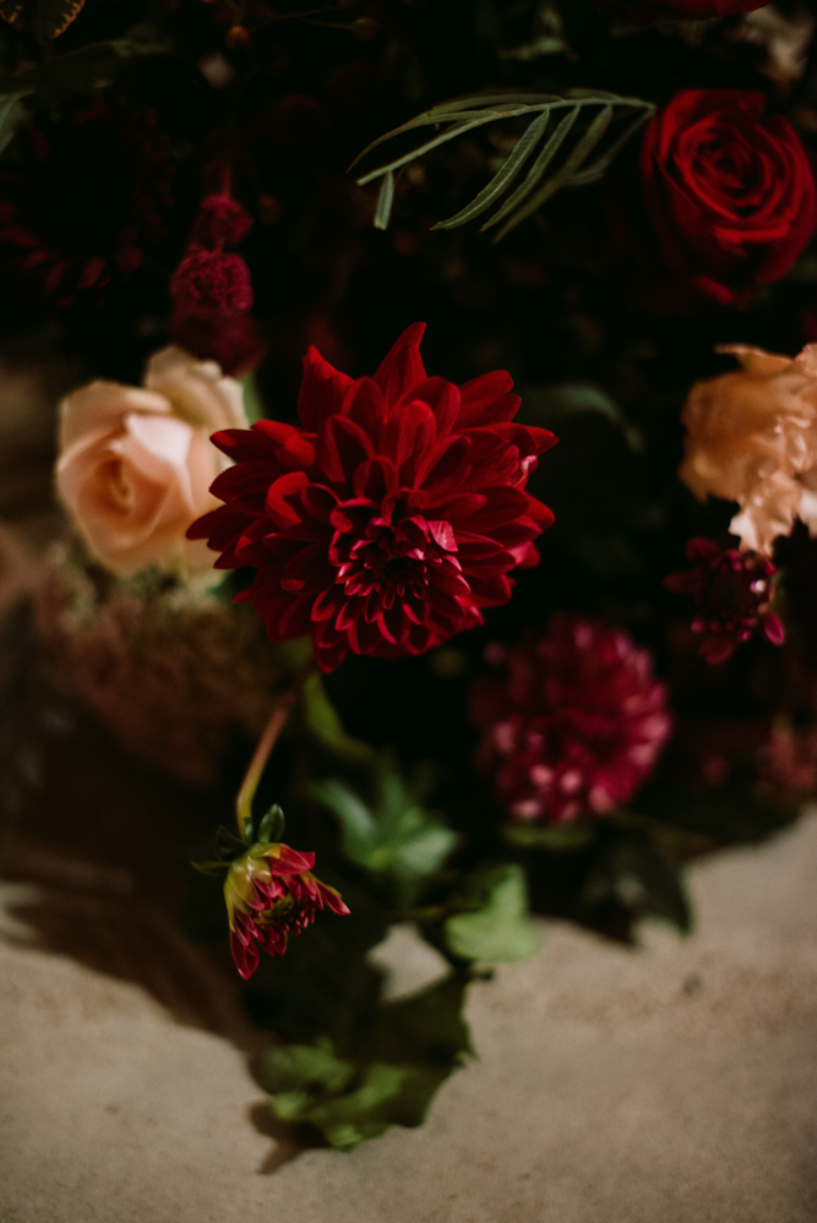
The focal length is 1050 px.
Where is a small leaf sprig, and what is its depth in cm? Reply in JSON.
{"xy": [528, 143], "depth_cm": 32.3}
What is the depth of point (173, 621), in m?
0.422
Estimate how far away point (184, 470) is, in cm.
34.2
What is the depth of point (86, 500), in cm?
35.3
